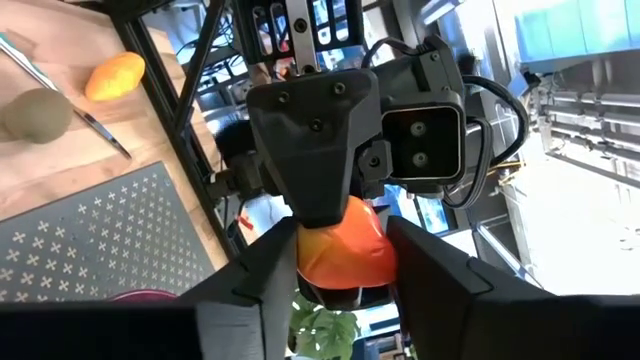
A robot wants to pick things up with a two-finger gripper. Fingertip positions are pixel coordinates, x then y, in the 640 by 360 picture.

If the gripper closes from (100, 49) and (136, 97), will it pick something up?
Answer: Yes

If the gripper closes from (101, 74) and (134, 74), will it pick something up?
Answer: No

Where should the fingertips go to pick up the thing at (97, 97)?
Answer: [[96, 56], [129, 99]]

